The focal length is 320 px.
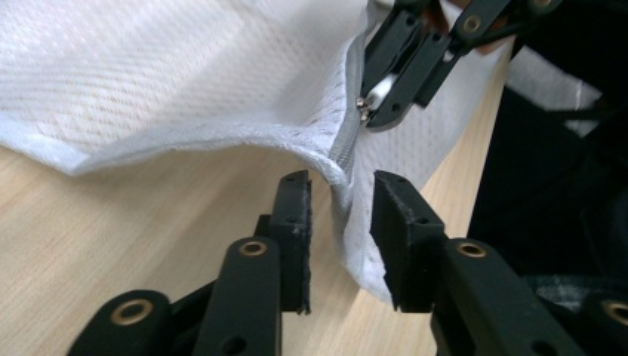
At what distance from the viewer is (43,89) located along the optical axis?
149mm

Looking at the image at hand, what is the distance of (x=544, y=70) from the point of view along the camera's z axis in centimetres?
126.3

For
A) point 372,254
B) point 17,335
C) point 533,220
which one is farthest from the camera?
point 533,220

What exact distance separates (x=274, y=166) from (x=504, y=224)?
0.785 ft

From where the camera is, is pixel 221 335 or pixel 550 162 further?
pixel 550 162

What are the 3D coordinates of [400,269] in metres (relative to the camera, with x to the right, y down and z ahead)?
(0.021, 0.022, 0.077)

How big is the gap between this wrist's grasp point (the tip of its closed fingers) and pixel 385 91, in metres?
0.043

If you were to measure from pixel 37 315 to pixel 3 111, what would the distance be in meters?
0.089

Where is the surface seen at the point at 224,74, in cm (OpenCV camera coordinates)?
(-5.2, -6.0, 18.7)

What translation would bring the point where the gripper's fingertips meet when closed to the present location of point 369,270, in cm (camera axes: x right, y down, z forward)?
(1.7, 3.7, 4.3)

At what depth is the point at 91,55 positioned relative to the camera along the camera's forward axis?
0.165 m

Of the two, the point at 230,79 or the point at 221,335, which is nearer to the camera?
the point at 221,335

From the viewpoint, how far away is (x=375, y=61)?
0.119 m

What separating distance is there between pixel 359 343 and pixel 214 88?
152mm

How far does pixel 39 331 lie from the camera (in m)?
0.116

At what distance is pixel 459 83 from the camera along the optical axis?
0.242 m

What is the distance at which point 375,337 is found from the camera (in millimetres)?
150

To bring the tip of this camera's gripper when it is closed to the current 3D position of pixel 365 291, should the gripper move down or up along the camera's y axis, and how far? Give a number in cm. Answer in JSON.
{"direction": "down", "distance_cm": 4.8}

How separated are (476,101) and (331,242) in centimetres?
17.2

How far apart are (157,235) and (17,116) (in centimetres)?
8.1

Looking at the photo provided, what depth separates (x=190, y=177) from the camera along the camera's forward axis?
6.14 inches

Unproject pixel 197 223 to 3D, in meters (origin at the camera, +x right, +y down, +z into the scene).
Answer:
(-0.054, 0.021, 0.148)

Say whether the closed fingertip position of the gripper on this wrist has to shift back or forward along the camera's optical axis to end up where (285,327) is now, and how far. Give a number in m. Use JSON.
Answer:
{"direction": "forward", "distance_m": 0.027}

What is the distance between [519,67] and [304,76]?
134.2cm

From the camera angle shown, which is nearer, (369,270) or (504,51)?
(369,270)

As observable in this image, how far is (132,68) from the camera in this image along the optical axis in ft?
0.553

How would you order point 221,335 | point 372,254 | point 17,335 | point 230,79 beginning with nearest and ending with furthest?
point 221,335 < point 17,335 < point 372,254 < point 230,79
